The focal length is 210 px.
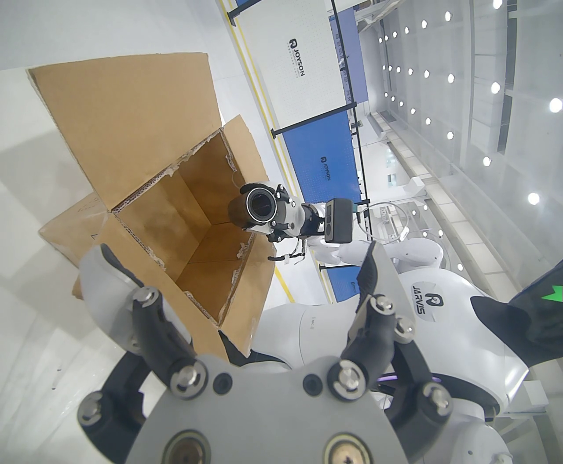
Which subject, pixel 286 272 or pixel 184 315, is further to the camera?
pixel 286 272

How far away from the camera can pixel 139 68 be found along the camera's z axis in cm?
20.3

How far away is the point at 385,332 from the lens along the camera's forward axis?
0.071 metres

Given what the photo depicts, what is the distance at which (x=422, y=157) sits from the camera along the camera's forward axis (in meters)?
6.101

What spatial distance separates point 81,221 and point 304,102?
3.029m

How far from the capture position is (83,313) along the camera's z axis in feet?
1.032

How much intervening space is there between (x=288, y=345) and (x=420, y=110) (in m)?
7.943

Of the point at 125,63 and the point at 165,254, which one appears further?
the point at 165,254

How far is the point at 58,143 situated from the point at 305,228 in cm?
42.0

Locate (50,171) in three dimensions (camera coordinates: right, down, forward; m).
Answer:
(-0.319, -0.094, 0.285)

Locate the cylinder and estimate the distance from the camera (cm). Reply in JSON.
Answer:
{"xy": [254, 209], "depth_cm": 31.0}

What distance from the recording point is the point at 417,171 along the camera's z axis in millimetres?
6095

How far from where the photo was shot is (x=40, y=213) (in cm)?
27.2

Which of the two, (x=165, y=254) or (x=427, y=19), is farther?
(x=427, y=19)

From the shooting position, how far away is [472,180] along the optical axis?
4.813m

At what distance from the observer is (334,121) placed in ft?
8.716

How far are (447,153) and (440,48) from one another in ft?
8.213

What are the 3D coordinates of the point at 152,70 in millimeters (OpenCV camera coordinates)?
(-128, -182, 220)
